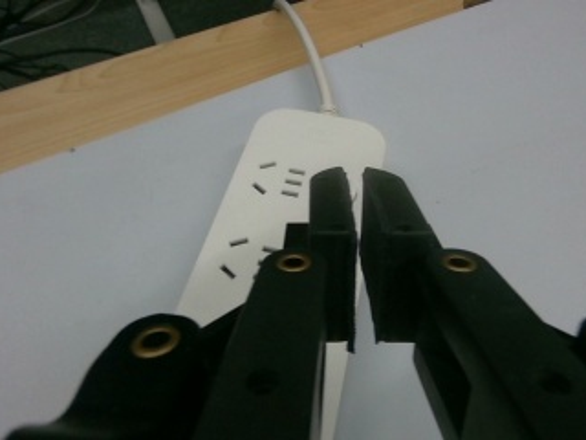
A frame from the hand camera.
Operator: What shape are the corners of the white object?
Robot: Rounded
Operator: In the actual world, pixel (48, 59) is how far from the strip at (277, 211), in cm?
Robot: Roughly 160.2cm in a straight line.
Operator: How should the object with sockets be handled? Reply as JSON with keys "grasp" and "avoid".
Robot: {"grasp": "hold the body across its narrow width", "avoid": "pulling on the cord or poking anything into the slots"}
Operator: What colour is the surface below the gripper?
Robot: Pale bluish grey
